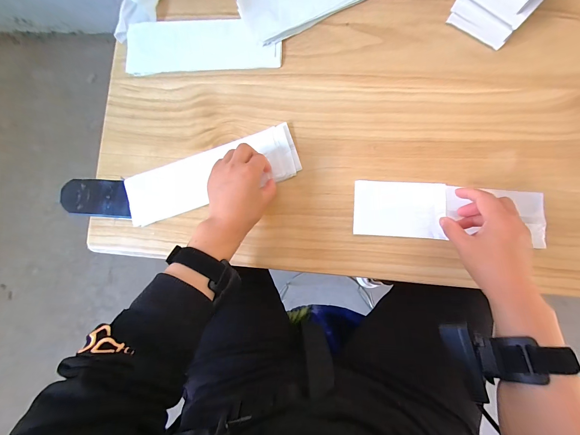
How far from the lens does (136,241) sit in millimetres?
415

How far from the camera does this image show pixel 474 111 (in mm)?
366

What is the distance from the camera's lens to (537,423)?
0.215 meters

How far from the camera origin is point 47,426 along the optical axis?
6.54 inches

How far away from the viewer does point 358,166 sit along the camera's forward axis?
0.379m

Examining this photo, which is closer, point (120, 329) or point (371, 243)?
point (120, 329)

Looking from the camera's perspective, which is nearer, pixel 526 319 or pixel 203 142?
pixel 526 319

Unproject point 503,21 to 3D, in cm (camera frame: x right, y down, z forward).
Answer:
(28.3, -25.9, 33.9)

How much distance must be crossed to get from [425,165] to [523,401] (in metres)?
0.281

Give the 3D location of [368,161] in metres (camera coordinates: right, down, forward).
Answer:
(0.117, -0.082, 0.380)

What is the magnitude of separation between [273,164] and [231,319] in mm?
237

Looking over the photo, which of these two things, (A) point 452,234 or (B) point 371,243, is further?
(B) point 371,243

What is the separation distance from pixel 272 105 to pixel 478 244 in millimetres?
334

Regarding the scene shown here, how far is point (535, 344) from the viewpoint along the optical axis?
0.717 ft

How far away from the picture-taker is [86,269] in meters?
0.986

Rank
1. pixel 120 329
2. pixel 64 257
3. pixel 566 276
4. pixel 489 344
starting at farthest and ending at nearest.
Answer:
pixel 64 257, pixel 566 276, pixel 489 344, pixel 120 329

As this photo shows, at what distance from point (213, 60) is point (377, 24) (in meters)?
0.269

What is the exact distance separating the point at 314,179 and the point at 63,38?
4.561 feet

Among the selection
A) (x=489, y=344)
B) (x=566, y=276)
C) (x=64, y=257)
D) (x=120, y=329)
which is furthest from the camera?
(x=64, y=257)

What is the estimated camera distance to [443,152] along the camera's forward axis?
14.67 inches

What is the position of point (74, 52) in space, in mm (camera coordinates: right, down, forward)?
(-919, -701, 1091)

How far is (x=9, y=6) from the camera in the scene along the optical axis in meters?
0.963

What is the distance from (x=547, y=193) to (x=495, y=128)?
11.5cm
